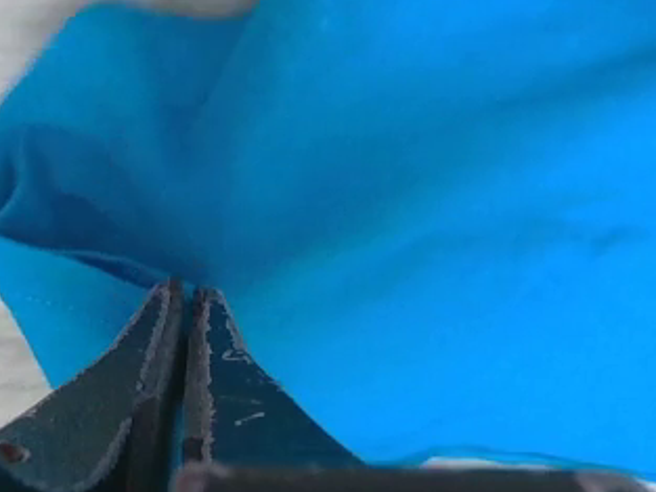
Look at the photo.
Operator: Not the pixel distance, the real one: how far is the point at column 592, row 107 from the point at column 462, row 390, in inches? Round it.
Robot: 4
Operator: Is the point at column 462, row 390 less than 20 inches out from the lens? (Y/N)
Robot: Y
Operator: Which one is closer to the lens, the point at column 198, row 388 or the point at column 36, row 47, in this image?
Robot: point at column 198, row 388
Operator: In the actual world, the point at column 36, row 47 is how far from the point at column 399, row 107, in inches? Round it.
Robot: 4
